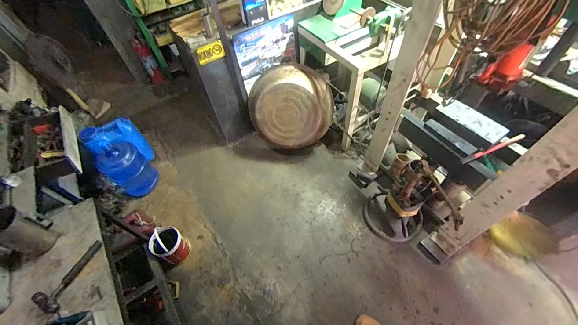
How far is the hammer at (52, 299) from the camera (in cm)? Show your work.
Edge pixels: (34, 303), (102, 244)
Physical span across the line of sight: about 33.2 cm
Span in pixels = sqrt((102 - 34)^2 + (303 - 244)^2) = 90 px
Focal length: about 250 px
Depth = focal length * physical span / span in pixels = 250 * 33.2 / 90 = 92.2 cm
